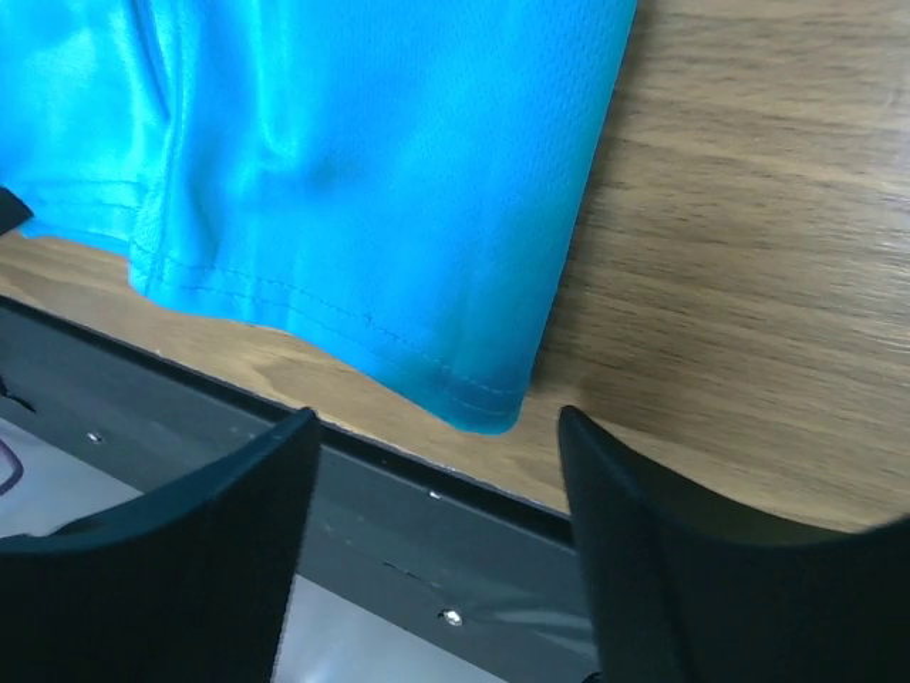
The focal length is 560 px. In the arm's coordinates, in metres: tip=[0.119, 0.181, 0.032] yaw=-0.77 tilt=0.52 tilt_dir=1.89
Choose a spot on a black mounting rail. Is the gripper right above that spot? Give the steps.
Black mounting rail: at (427, 555)
Where the gripper would land: (443, 409)
Gap right in the image ≈ -0.021 m
Gap up in the image ≈ -0.108 m
Image right, in the arm's axes = (cos(yaw), sin(yaw)) = (cos(-0.77), sin(-0.77)) = (0.718, -0.696)
Image up, in the arm's axes = (-sin(yaw), cos(yaw)) = (0.696, 0.718)
Move = gap right × image right + gap up × image up = -0.021 × (0.718, -0.696) + (-0.108) × (0.696, 0.718) = (-0.090, -0.063) m
New position = tip + move = (0.119, 0.181) + (-0.090, -0.063) = (0.029, 0.118) m
Length of the move = √((-0.090)² + (-0.063)²) = 0.110 m
Lined up (within 0.02 m)? 0.110 ≥ 0.02, so no
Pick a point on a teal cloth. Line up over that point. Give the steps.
Teal cloth: at (356, 171)
Where the gripper would land: (443, 409)
Gap right in the image ≈ -0.025 m
Gap up in the image ≈ 0.059 m
Image right, in the arm's axes = (cos(yaw), sin(yaw)) = (cos(-0.77), sin(-0.77)) = (0.718, -0.696)
Image up, in the arm's axes = (-sin(yaw), cos(yaw)) = (0.696, 0.718)
Move = gap right × image right + gap up × image up = -0.025 × (0.718, -0.696) + 0.059 × (0.696, 0.718) = (0.023, 0.060) m
New position = tip + move = (0.119, 0.181) + (0.023, 0.060) = (0.142, 0.241) m
Length of the move = √(0.023² + 0.060²) = 0.064 m
Lined up before moving (within 0.02 m)? 0.064 ≥ 0.02, so no
